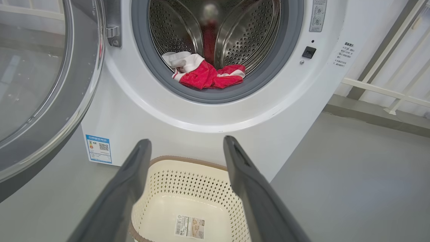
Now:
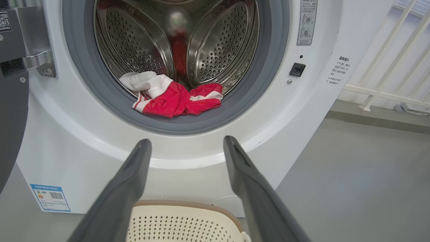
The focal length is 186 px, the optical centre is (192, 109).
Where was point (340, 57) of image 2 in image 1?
[345, 43]
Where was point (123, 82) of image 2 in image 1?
[164, 59]
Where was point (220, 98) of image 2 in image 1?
[242, 76]
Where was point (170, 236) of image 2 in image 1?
[190, 193]
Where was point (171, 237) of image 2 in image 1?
[190, 193]
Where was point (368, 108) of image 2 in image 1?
[393, 112]
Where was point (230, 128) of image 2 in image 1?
[248, 101]
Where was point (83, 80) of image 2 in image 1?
[138, 51]
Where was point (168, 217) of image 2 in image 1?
[190, 174]
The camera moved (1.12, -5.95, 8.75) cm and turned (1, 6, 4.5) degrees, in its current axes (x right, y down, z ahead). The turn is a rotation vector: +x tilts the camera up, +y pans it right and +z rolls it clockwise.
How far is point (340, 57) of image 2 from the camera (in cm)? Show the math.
In image 1: (345, 43)
Lens distortion: too large to triangulate
Estimated depth ≈ 28.8 cm
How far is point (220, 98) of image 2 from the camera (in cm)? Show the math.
In image 1: (242, 76)
Lens distortion: small
With the camera's turn undone = (242, 76) rotated by (-1, -6, -4.5) degrees = (219, 77)
Parallax in y = 77 - 98 = -21 px
Pixels from centre = 77 - 109 = -32 px
Depth = (focal length · move down - pixels from centre · move ahead) / parallax = (186 · (-5.95) - (-32) · 8.75) / (-21) = (-1106.7 - (-280)) / (-21) = -826.7 / (-21) = 39.4 cm
